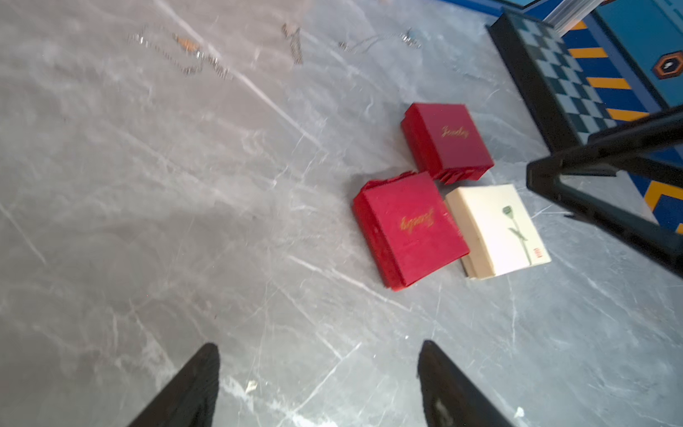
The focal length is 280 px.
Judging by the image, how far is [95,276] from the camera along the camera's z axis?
0.181 m

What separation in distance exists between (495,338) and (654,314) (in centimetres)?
29.9

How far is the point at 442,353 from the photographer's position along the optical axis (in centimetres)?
9.3

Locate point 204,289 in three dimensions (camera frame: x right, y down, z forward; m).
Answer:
(-0.104, 0.053, 0.207)

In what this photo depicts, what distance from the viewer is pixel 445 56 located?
1.524 ft

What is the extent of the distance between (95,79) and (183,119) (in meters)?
0.077

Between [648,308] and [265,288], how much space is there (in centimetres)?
52.7

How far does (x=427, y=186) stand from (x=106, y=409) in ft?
0.954

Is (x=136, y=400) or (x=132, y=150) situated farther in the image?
(x=132, y=150)

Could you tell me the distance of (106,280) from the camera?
183 millimetres

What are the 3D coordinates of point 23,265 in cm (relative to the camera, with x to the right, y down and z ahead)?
(-20.5, 3.2, 16.8)

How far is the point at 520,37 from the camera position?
1.687 ft

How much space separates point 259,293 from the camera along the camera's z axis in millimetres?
222

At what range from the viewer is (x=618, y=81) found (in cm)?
61.9

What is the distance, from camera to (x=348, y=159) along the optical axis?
306 millimetres

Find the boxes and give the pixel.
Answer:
[409,229]

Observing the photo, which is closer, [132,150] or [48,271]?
[48,271]

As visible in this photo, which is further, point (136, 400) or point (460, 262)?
point (460, 262)
